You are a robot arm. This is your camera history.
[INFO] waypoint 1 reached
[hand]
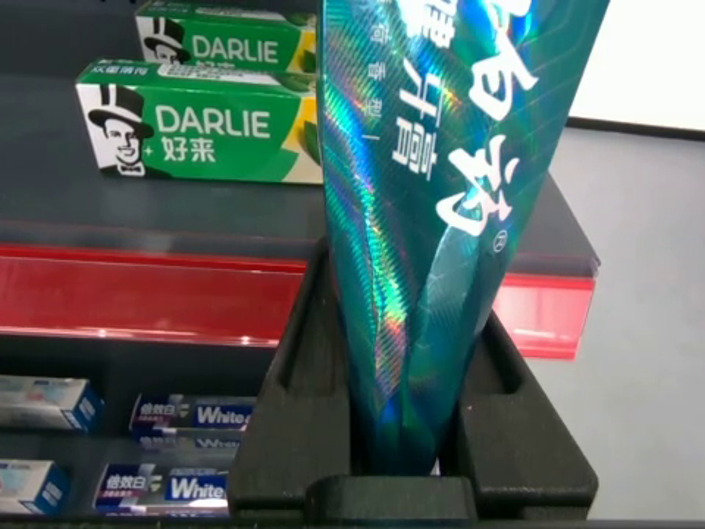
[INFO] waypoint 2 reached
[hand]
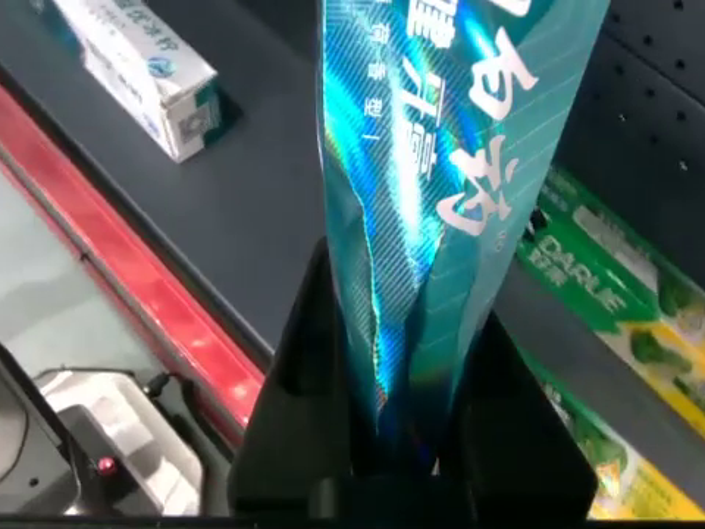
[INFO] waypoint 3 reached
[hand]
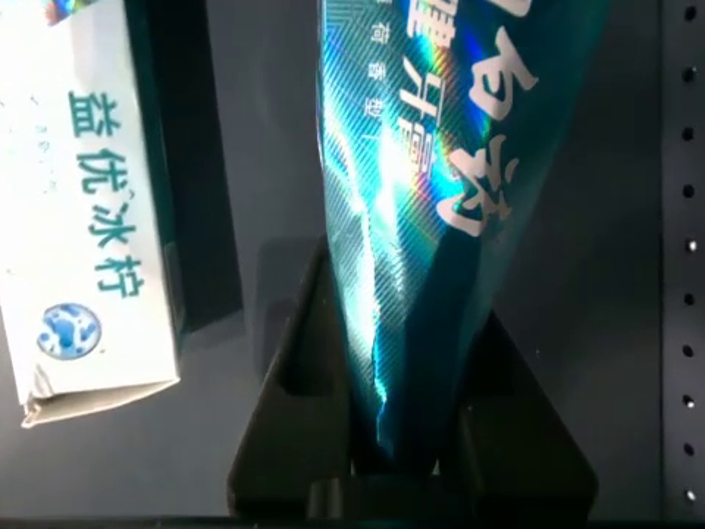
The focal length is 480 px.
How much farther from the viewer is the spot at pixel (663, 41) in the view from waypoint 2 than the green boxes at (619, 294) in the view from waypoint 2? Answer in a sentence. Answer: I'd say 4.1 centimeters.
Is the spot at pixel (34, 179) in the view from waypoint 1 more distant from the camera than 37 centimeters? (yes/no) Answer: no
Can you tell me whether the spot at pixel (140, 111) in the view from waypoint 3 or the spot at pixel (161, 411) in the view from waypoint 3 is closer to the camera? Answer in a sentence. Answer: That would be the spot at pixel (140, 111) in the view from waypoint 3.
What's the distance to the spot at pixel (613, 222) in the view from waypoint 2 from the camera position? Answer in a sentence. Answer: It's roughly 25.6 centimeters from the lens.
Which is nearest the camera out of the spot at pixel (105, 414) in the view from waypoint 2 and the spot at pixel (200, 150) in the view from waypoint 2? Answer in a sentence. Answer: Pretty sure it's the spot at pixel (200, 150) in the view from waypoint 2.
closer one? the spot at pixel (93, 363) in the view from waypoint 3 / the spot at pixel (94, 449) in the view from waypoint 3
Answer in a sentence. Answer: I'd say the spot at pixel (93, 363) in the view from waypoint 3.
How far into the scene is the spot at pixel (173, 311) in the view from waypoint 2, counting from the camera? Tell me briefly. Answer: Maybe 26.6 centimeters.
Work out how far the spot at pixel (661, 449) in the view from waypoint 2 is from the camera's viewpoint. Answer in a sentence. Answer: I'd estimate 26.1 centimeters.
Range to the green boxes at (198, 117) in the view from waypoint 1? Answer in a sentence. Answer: It's about 21.8 centimeters away.
